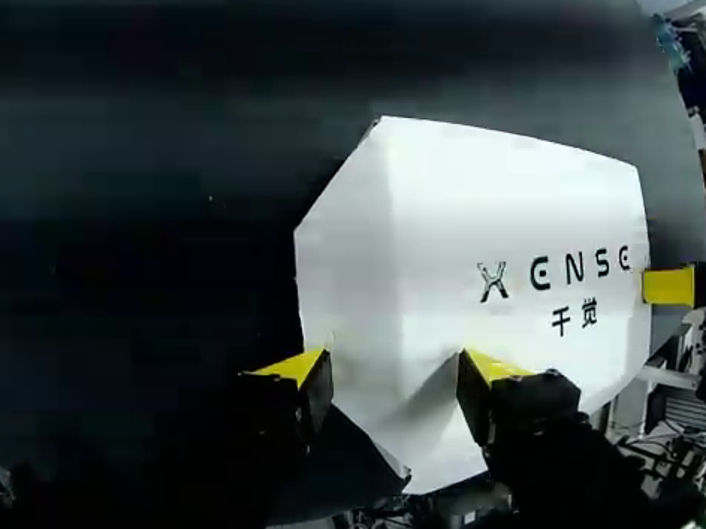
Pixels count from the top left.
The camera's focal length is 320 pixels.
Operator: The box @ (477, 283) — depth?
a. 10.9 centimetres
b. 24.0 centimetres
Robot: a.
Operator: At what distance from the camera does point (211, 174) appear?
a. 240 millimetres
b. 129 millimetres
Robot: b.
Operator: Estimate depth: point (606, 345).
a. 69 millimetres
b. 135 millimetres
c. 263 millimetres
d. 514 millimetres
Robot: b.
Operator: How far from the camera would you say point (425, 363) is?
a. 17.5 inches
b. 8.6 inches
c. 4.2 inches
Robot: c.
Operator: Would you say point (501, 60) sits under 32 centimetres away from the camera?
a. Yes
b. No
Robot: a.
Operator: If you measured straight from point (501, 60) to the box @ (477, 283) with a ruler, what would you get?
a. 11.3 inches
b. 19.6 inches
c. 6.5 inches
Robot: c.
